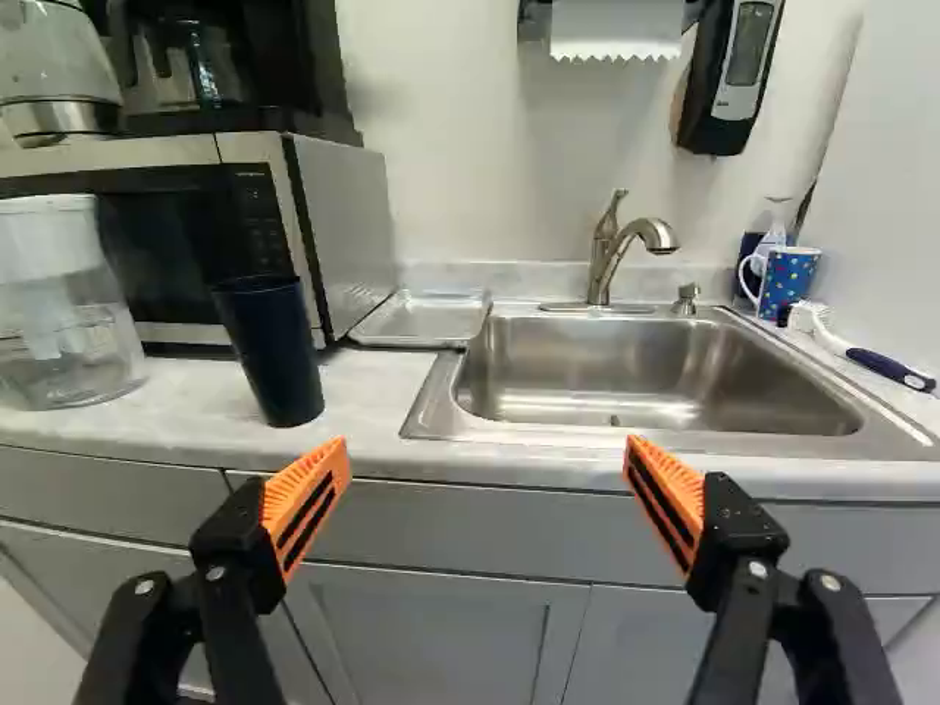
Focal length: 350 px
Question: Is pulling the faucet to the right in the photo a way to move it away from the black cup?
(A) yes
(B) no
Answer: (A) yes

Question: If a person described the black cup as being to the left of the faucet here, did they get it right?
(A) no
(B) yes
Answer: (B) yes

